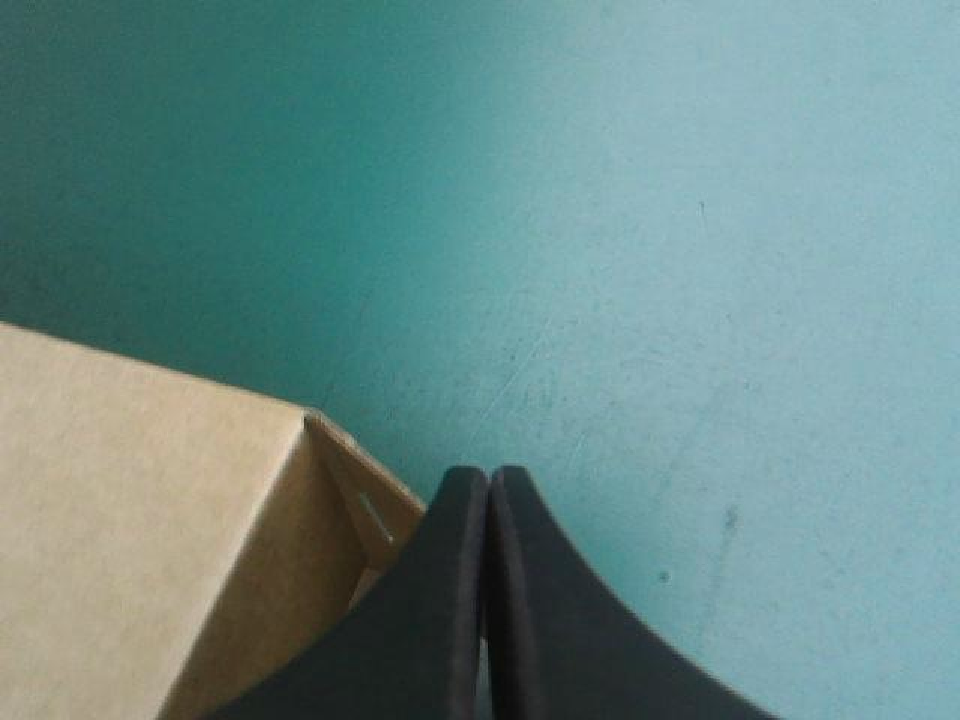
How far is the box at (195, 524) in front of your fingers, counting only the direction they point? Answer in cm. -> 5.2 centimetres
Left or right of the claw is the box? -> left
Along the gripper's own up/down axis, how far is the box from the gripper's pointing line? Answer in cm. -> down 3.8 centimetres
